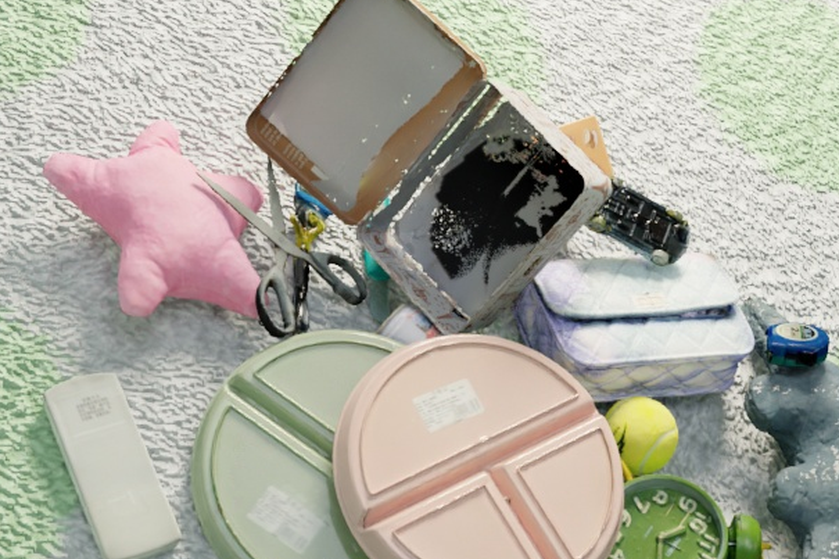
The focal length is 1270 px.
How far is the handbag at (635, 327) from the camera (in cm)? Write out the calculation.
Opposite edges: (519, 335), (749, 324)
True size parallel to the image plane ≈ 20.0 cm
Apparent size = √((749 − 519)² + (335 − 324)²) = 230 px
Depth = focal length × true size / apparent size = 1270 × 20.0 / 230 = 110.4 cm
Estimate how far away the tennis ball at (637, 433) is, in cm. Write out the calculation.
Opposite edges: (632, 397), (656, 472)
True size parallel to the image plane ≈ 6.6 cm
Apparent size = √((656 − 632)² + (472 − 397)²) = 79 px
Depth = focal length × true size / apparent size = 1270 × 6.6 / 79 = 106.1 cm
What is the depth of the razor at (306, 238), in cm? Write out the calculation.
Opposite edges: (312, 196), (298, 330)
True size parallel to the image plane ≈ 11.3 cm
Apparent size = √((312 − 298)² + (330 − 196)²) = 135 px
Depth = focal length × true size / apparent size = 1270 × 11.3 / 135 = 106.3 cm
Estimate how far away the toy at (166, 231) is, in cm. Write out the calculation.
Opposite edges: (58, 190), (261, 191)
True size parallel to the image plane ≈ 16.5 cm
Apparent size = √((261 − 58)² + (191 − 190)²) = 203 px
Depth = focal length × true size / apparent size = 1270 × 16.5 / 203 = 103.2 cm
